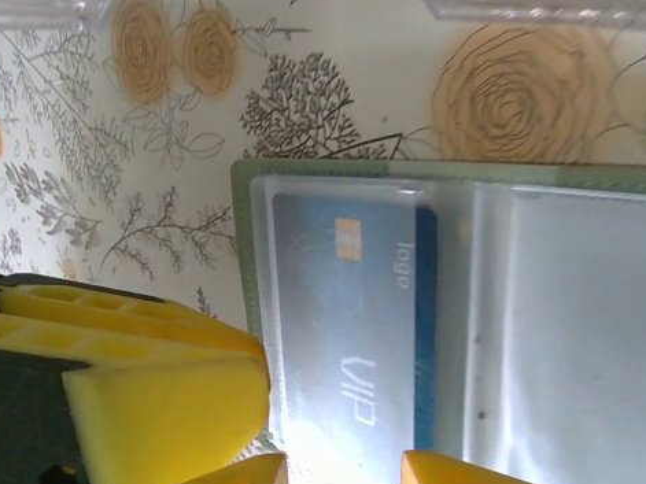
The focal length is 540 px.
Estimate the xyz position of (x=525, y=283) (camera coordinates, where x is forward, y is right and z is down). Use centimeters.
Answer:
(11.4, 4.4, 0.9)

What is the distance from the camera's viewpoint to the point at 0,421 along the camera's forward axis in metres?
0.083

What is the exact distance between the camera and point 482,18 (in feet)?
0.385

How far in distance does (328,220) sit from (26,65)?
0.215m

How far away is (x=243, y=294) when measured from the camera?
0.194m

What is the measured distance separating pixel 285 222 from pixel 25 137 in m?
0.212

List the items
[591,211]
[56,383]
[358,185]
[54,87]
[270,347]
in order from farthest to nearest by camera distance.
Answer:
[54,87] → [270,347] → [358,185] → [591,211] → [56,383]

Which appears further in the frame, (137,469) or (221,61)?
(221,61)

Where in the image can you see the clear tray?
(554, 7)

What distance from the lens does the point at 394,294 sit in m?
0.136

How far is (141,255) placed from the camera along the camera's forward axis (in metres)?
0.238

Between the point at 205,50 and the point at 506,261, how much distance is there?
0.402ft

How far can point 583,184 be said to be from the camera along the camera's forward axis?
0.106m

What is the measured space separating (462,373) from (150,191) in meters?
0.150

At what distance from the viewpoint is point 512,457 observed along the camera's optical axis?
0.406 feet

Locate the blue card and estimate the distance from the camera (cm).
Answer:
(349,302), 14.6 cm

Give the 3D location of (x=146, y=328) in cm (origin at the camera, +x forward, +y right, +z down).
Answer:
(12.4, -4.1, 2.0)

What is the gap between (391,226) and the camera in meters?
0.132

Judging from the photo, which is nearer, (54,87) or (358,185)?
(358,185)
